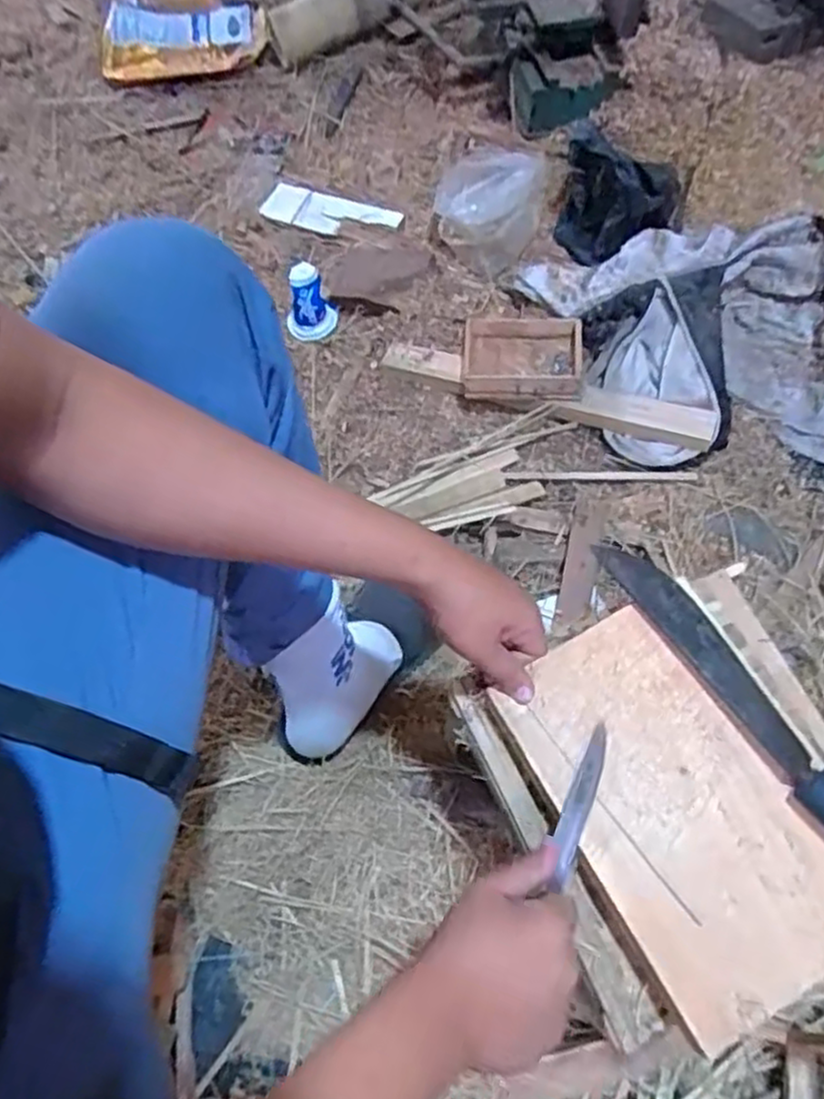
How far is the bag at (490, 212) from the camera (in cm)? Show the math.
Edges: (491, 147), (491, 279)
True size ≈ 19.6 cm
Size in pixels = 279 − 147 = 132 px
Focal length ≈ 720 px
Depth = focal length × true size / size in pixels = 720 × 19.6 / 132 = 106.9 cm
